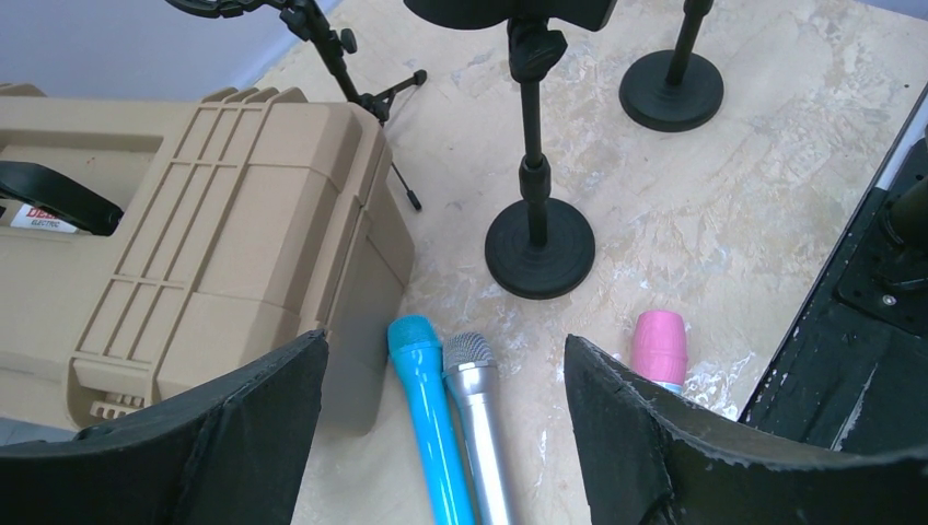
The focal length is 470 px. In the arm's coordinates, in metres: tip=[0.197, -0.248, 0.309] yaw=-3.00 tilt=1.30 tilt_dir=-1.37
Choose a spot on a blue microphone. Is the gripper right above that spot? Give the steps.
Blue microphone: at (414, 343)
Where the gripper would land: (520, 442)
Error right in the image ≈ -0.085 m
Error up in the image ≈ 0.077 m
Image right, in the arm's axes = (cos(yaw), sin(yaw)) = (cos(-3.00), sin(-3.00)) = (-0.990, -0.141)
Image up, in the arm's axes = (-sin(yaw), cos(yaw)) = (0.141, -0.990)
Move = error right × image right + error up × image up = -0.085 × (-0.990, -0.141) + 0.077 × (0.141, -0.990) = (0.095, -0.064) m
Goal = tip + move = (0.197, -0.248) + (0.095, -0.064) = (0.292, -0.312) m
Length of the move = √(0.095² + (-0.064)²) = 0.115 m
Lined up (within 0.02 m)? 0.115 ≥ 0.02, so no
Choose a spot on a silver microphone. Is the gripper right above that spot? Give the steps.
Silver microphone: at (472, 374)
Where the gripper would land: (520, 442)
Error right in the image ≈ -0.034 m
Error up in the image ≈ 0.049 m
Image right, in the arm's axes = (cos(yaw), sin(yaw)) = (cos(-3.00), sin(-3.00)) = (-0.990, -0.141)
Image up, in the arm's axes = (-sin(yaw), cos(yaw)) = (0.141, -0.990)
Move = error right × image right + error up × image up = -0.034 × (-0.990, -0.141) + 0.049 × (0.141, -0.990) = (0.041, -0.044) m
Goal = tip + move = (0.197, -0.248) + (0.041, -0.044) = (0.238, -0.292) m
Length of the move = √(0.041² + (-0.044)²) = 0.060 m
Lined up (within 0.02 m)? 0.060 ≥ 0.02, so no
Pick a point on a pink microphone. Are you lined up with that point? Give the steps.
Pink microphone: at (659, 345)
Where the gripper would land: (520, 442)
Error right in the image ≈ 0.120 m
Error up in the image ≈ 0.070 m
Image right, in the arm's axes = (cos(yaw), sin(yaw)) = (cos(-3.00), sin(-3.00)) = (-0.990, -0.141)
Image up, in the arm's axes = (-sin(yaw), cos(yaw)) = (0.141, -0.990)
Move = error right × image right + error up × image up = 0.120 × (-0.990, -0.141) + 0.070 × (0.141, -0.990) = (-0.109, -0.086) m
Goal = tip + move = (0.197, -0.248) + (-0.109, -0.086) = (0.088, -0.334) m
Length of the move = √((-0.109)² + (-0.086)²) = 0.139 m
Lined up (within 0.02 m)? 0.139 ≥ 0.02, so no
